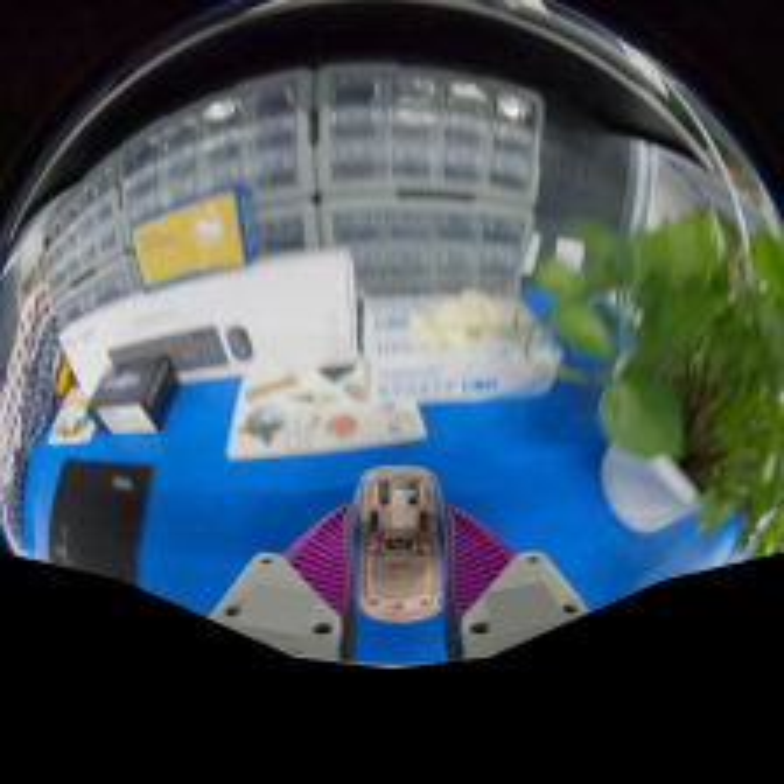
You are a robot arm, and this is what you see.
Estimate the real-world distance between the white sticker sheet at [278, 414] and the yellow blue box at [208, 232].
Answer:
21.8 cm
